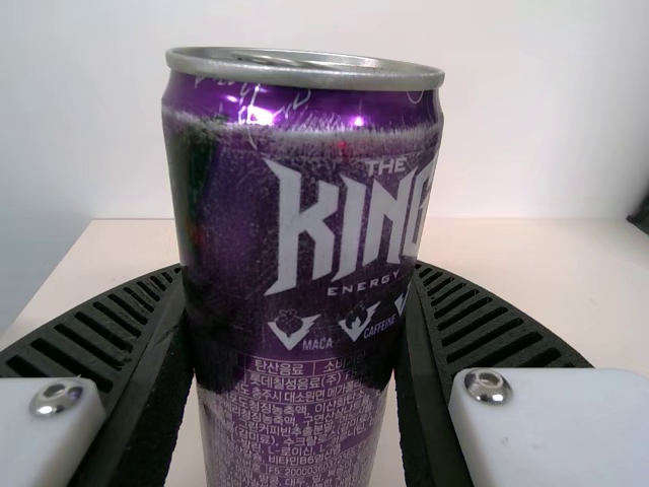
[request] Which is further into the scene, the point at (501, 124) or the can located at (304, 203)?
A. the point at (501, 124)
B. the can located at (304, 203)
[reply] A.
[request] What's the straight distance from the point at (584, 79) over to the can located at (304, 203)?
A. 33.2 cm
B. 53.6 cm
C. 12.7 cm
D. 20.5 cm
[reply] A.
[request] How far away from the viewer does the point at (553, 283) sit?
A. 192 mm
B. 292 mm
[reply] B.
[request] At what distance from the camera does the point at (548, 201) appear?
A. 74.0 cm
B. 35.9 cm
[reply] B.
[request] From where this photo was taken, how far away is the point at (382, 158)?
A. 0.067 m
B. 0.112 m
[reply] A.
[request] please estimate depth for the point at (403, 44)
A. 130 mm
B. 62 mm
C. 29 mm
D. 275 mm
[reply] D.
